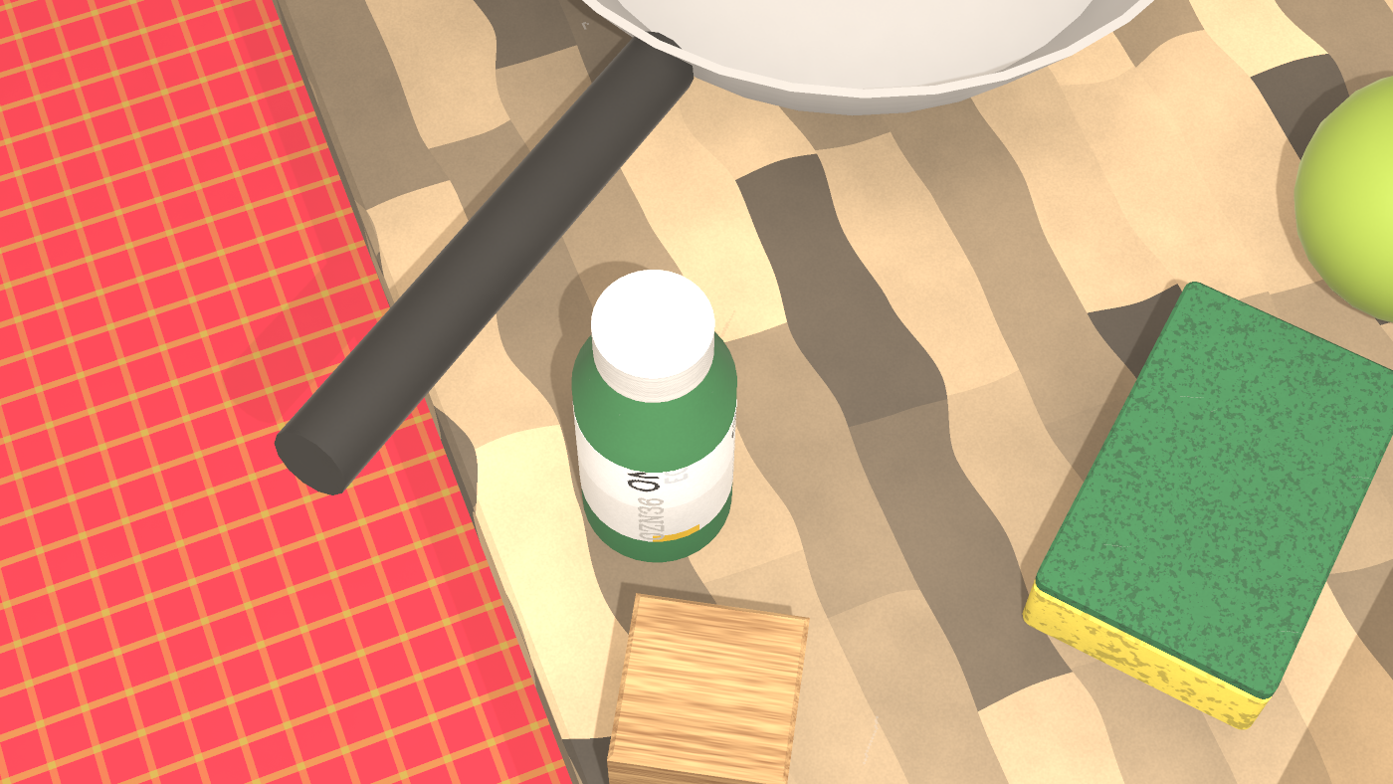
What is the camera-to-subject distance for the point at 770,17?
709 millimetres

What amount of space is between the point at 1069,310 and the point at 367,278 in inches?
36.83

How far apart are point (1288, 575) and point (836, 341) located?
5.76 inches

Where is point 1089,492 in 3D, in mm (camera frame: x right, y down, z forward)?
(105, 27, 606)

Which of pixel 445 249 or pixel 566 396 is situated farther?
pixel 566 396

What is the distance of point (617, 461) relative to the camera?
0.576 m

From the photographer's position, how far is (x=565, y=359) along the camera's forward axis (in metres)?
0.659

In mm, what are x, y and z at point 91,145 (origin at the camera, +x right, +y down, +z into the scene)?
(-422, -172, 1587)

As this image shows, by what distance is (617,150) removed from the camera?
25.10 inches

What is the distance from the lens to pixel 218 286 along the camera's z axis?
153.7 centimetres

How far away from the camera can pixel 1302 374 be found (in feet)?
2.041

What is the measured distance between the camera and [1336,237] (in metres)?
0.630

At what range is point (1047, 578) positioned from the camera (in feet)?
1.952

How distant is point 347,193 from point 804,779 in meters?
0.239

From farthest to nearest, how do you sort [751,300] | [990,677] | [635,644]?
[751,300], [990,677], [635,644]

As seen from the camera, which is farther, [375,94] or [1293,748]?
[375,94]

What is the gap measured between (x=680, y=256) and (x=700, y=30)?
79 millimetres
